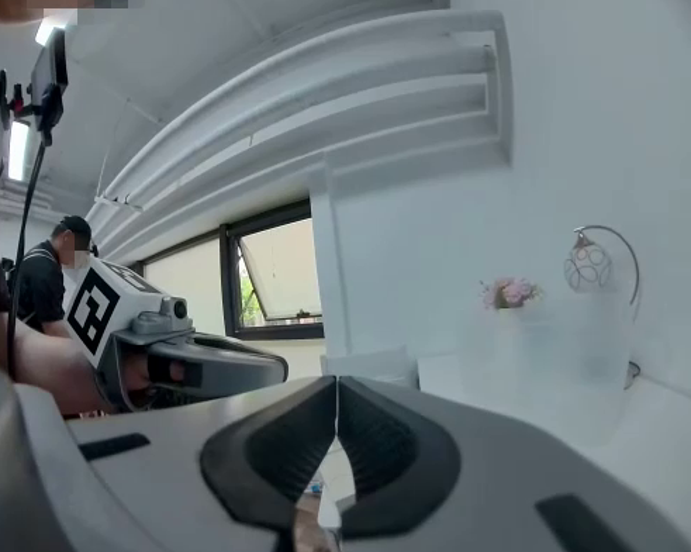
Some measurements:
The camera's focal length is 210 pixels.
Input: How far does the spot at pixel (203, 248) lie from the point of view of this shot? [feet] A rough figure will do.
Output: 6
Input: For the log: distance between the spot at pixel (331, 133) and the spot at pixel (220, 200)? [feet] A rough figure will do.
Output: 3
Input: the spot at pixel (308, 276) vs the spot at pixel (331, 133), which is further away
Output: spot at pixel (308, 276)
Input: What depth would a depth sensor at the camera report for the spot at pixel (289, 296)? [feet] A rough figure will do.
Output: 5
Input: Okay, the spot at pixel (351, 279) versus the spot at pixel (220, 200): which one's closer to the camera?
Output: spot at pixel (351, 279)
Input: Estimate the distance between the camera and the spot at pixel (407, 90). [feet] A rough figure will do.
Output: 3
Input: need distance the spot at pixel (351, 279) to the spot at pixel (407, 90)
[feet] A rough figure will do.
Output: 3
